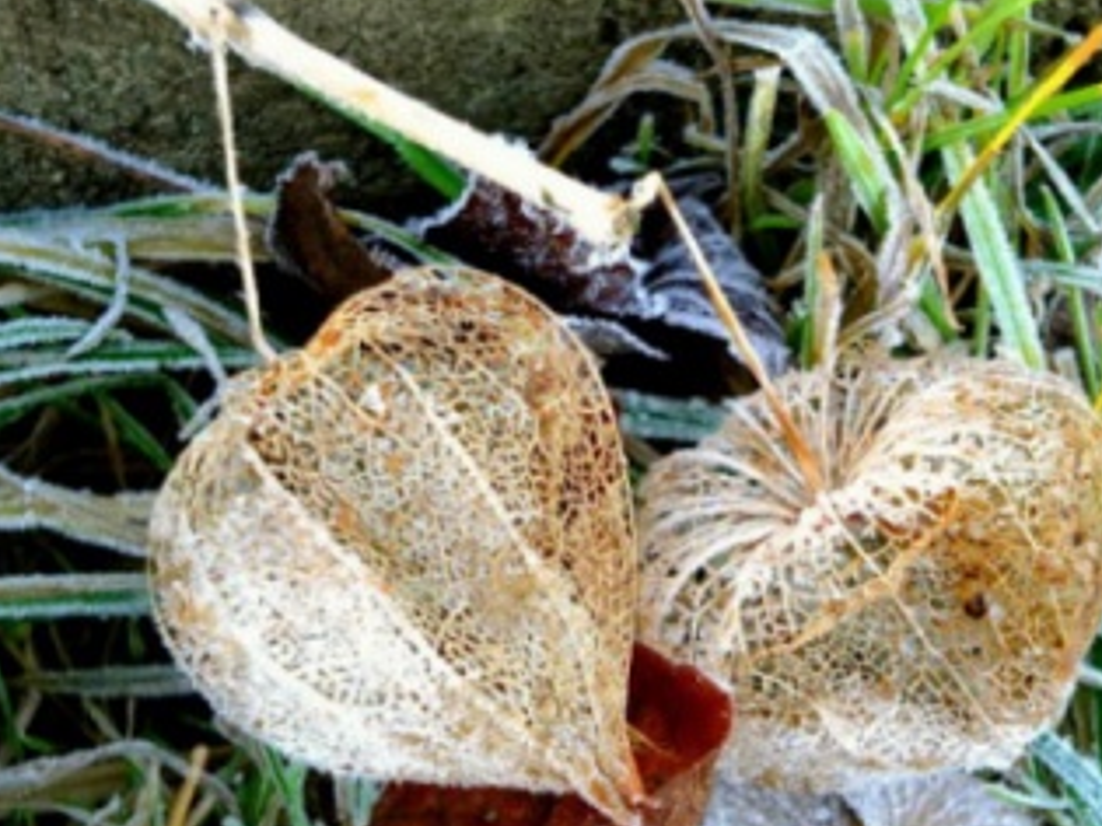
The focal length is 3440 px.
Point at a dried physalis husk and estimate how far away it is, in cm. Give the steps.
Position in the image: (418, 551)
Endpoints: (341, 306), (488, 782)
Apparent size = √((488 - 341)² + (782 - 306)²) = 498 px
Real size ≈ 4.6 cm
Depth = focal length × real size / apparent size = 3440 × 4.6 / 498 = 31.8 cm
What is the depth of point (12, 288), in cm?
37.8
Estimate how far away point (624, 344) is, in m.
0.370
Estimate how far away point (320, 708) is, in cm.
31.5
